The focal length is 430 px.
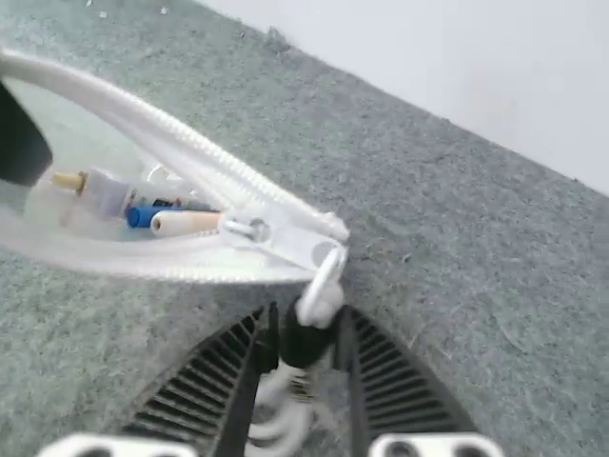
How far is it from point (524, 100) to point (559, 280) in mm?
135

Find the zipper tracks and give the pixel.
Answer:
(182, 144)

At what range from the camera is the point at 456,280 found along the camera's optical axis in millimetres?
278

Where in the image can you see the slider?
(320,248)

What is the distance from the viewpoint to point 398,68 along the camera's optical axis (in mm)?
375

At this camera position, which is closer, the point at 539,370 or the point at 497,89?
the point at 539,370

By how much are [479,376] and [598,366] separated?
0.072 meters

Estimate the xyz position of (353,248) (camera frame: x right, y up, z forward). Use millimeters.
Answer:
(37, -16, 290)

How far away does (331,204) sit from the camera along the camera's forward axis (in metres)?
0.313

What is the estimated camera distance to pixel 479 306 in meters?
0.267

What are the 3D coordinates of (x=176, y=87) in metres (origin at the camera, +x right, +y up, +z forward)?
(-0.110, 0.124, 0.387)

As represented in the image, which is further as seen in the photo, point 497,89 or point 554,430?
point 497,89

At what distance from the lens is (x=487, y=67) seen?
0.328m

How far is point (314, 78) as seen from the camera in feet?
1.330

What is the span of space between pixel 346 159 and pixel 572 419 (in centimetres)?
22.1

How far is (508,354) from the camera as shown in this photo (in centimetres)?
24.9

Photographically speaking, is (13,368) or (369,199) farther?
(369,199)

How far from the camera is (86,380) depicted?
0.231 m

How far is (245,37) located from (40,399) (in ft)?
1.197
